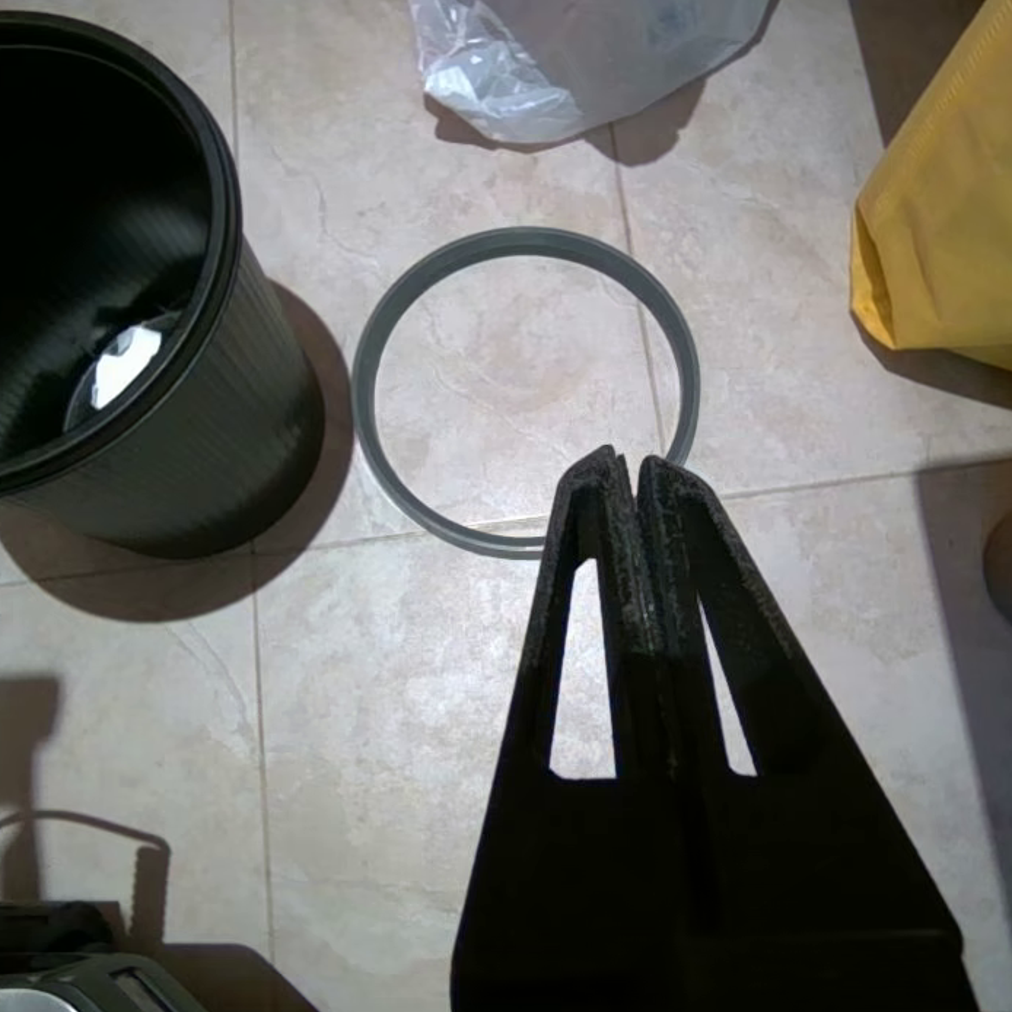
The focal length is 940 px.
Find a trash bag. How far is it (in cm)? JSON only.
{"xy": [544, 64], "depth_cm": 70.5}
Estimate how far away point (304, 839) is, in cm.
62.3
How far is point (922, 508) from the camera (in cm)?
67.7
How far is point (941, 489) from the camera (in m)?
0.681
